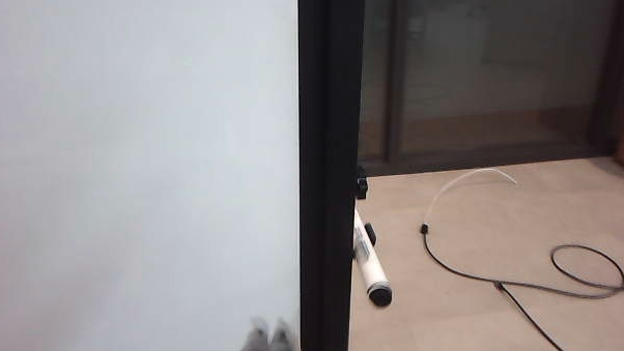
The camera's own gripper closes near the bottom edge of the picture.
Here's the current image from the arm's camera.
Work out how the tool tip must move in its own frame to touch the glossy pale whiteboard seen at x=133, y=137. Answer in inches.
Left by 4.3 inches; down by 2.5 inches; forward by 7.6 inches.

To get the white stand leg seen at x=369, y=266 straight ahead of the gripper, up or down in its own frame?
Down.

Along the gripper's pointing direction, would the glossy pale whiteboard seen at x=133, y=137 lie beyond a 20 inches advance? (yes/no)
No.

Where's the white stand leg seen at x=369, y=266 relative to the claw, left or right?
Right.

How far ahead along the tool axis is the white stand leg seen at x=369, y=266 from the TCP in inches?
6.8 inches.

